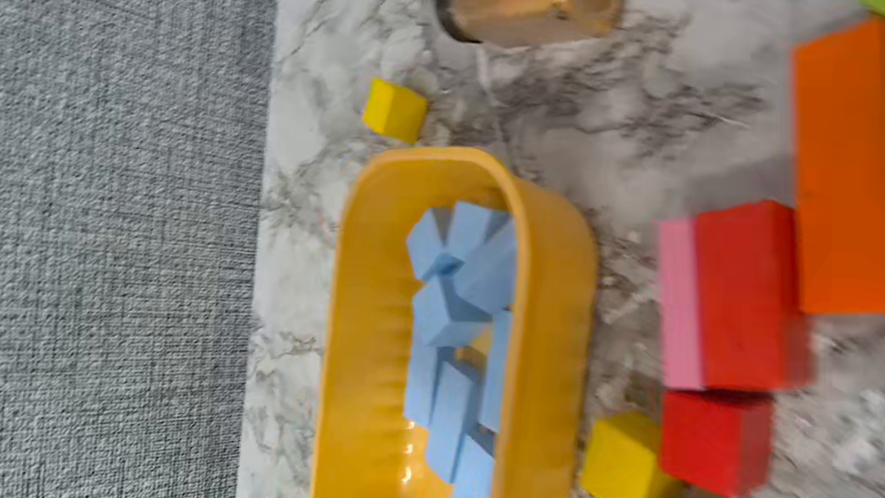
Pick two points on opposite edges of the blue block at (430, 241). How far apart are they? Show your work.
Real size ≈ 3.6 cm
Edges: (425, 212), (437, 273)
Size in the image = √((437 - 425)² + (273 - 212)²) = 62 px
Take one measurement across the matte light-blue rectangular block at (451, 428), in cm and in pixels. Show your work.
Real size ≈ 6.6 cm
Edges: (442, 478), (465, 363)
Size in the image = √((465 - 442)² + (478 - 363)²) = 117 px
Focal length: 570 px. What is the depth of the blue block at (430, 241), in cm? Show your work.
Depth = focal length · real size / size in the image = 570 · 3.6 / 62 = 33.1 cm
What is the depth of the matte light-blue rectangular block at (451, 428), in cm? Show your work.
Depth = focal length · real size / size in the image = 570 · 6.6 / 117 = 32.2 cm
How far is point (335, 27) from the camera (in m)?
0.53
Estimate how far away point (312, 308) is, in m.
0.53
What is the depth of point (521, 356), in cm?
22.9
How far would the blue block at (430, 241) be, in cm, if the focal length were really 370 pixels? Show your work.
Depth = focal length · real size / size in the image = 370 · 3.6 / 62 = 21.5 cm
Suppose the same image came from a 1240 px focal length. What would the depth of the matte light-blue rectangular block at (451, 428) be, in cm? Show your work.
Depth = focal length · real size / size in the image = 1240 · 6.6 / 117 = 69.9 cm
